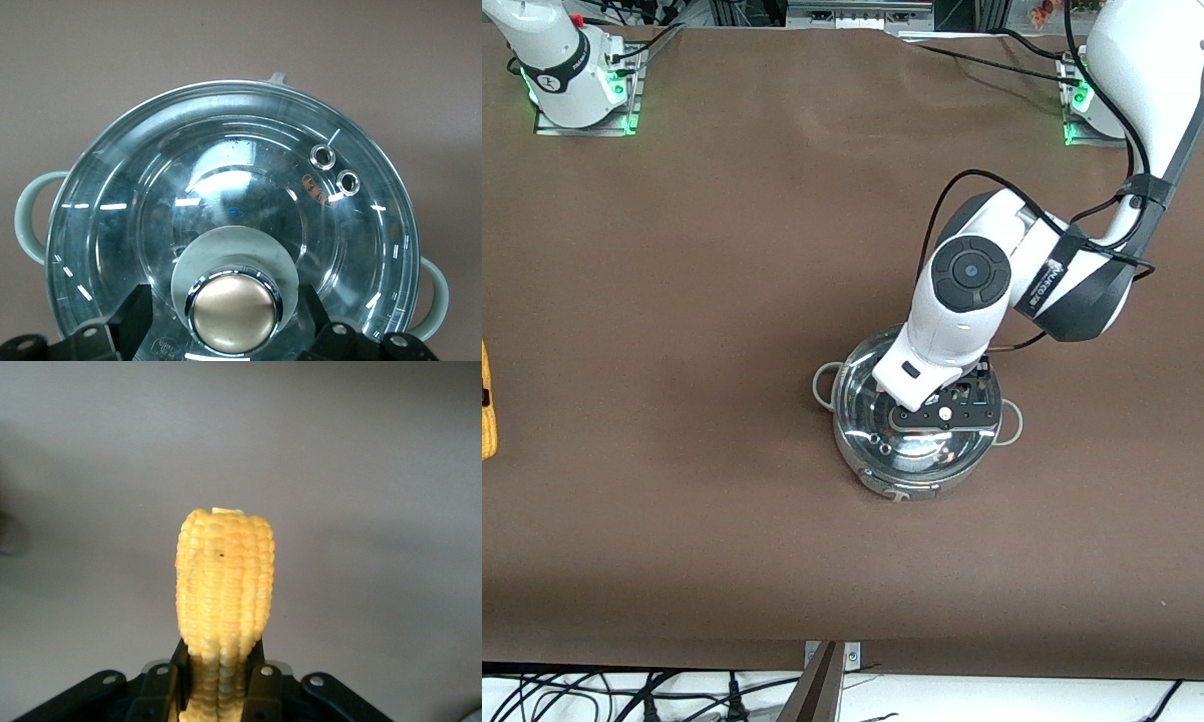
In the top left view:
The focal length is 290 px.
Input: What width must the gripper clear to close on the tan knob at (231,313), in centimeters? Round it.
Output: Around 4 cm across.
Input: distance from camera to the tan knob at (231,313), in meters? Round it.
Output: That's 0.13 m.
